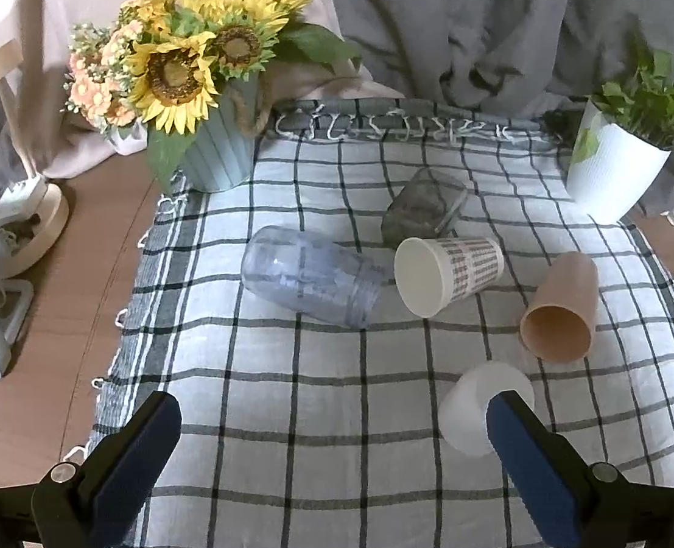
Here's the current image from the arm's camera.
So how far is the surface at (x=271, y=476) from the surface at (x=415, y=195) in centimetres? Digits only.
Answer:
35.4
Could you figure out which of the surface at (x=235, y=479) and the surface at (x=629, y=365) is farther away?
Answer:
surface at (x=629, y=365)
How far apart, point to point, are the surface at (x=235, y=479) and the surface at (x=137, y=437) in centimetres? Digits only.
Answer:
22.6
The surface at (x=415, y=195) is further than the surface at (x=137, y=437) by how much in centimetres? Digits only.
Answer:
37.7
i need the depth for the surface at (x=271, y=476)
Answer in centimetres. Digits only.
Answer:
26.6
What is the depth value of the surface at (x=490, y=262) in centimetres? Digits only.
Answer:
34.2
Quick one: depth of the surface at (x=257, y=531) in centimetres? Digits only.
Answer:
23.6
